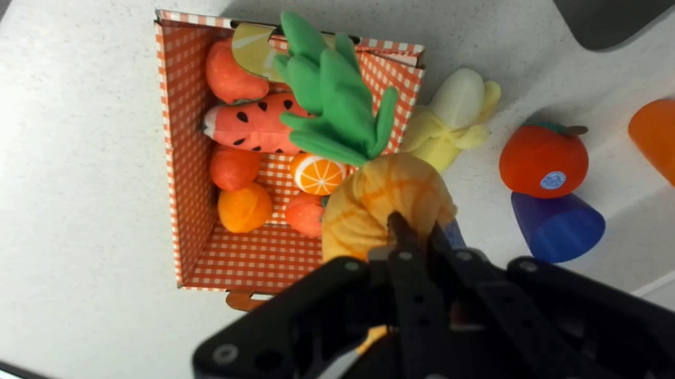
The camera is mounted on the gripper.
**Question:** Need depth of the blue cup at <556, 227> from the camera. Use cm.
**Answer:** Roughly 38.0cm.

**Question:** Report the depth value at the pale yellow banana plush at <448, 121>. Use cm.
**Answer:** Roughly 34.7cm.

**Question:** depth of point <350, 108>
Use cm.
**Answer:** Roughly 17.4cm.

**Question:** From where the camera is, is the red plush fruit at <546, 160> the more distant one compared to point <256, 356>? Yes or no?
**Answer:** Yes.

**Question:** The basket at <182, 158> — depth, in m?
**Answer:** Roughly 0.315m.

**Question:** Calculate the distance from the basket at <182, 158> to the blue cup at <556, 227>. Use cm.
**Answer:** Roughly 35.2cm.

